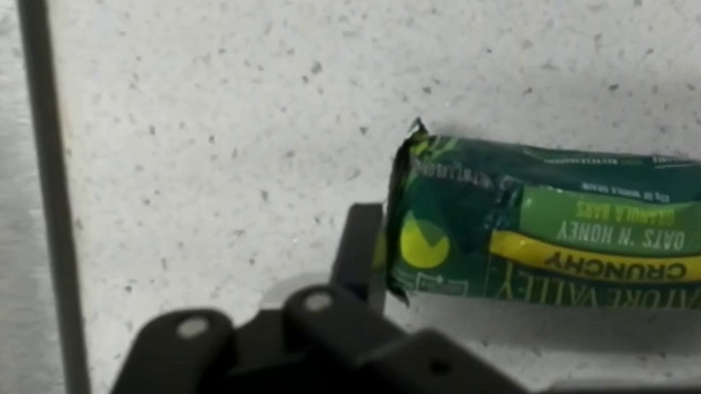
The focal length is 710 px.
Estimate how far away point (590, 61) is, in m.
0.193
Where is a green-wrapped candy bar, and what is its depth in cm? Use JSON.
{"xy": [566, 228], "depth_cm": 18.0}
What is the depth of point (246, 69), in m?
0.196
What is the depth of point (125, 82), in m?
0.199
